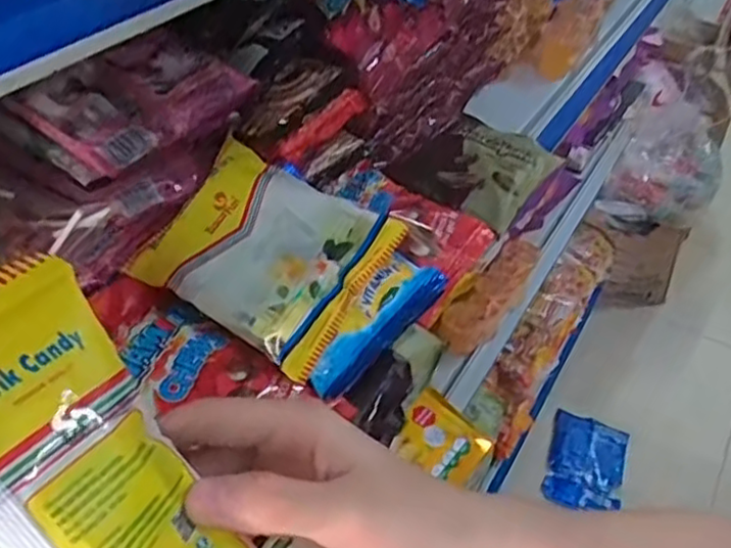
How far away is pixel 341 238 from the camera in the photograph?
0.48 m

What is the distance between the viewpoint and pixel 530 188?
0.70 meters

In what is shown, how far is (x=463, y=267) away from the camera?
60.7 cm

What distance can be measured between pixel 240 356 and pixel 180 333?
0.134 feet

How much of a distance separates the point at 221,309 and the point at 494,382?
1085mm

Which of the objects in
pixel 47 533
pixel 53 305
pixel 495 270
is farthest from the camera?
pixel 495 270

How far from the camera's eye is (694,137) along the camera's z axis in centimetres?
174.6

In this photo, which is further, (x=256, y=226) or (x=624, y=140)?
(x=624, y=140)

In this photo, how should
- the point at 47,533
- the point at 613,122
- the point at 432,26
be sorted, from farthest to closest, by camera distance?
1. the point at 613,122
2. the point at 432,26
3. the point at 47,533

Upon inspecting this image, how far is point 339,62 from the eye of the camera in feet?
1.99

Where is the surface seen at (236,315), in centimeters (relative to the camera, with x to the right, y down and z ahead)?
(-8.3, 2.6, 44.1)

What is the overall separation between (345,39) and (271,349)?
308 mm

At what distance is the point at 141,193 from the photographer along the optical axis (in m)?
0.46

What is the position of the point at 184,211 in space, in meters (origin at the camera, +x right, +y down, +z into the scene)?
(-0.123, -0.043, 0.470)

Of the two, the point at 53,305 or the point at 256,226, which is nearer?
the point at 53,305

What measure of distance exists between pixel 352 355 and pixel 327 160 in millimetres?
239

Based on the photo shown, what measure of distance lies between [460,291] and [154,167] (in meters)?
0.63

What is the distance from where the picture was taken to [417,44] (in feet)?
2.27

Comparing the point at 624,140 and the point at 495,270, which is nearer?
the point at 495,270

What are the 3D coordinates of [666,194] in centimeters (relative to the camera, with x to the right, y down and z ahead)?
(75.1, -19.8, 172.4)

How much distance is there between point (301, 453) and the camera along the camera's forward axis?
0.829 feet

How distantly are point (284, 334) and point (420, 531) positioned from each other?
21.0cm

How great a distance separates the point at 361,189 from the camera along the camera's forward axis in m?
0.63
